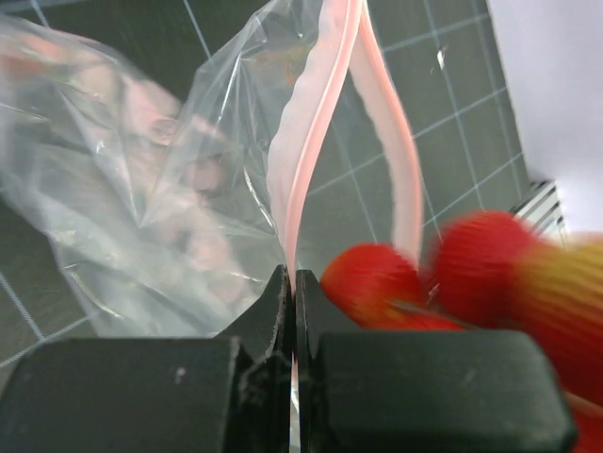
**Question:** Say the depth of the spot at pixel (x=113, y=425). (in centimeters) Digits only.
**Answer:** 2.9

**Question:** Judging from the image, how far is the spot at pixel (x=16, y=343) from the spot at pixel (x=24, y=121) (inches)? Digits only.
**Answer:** 6.2

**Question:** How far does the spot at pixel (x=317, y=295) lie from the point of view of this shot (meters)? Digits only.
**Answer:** 0.107

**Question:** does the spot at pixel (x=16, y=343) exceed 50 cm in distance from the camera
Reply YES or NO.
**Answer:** NO.

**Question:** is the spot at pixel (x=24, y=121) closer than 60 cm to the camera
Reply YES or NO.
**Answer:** YES.

